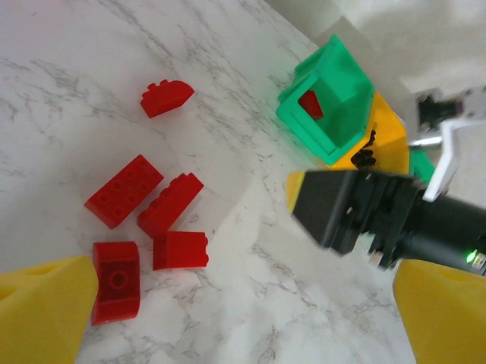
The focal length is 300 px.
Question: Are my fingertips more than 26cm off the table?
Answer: no

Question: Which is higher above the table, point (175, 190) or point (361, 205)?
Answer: point (361, 205)

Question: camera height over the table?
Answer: 27.2cm

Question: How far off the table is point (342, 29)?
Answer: 4.6cm

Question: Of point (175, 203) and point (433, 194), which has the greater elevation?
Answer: point (433, 194)

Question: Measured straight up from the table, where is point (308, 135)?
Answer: 3.4cm

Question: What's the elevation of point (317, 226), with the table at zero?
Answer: 14.1cm

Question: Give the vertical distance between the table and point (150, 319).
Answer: 0.0cm

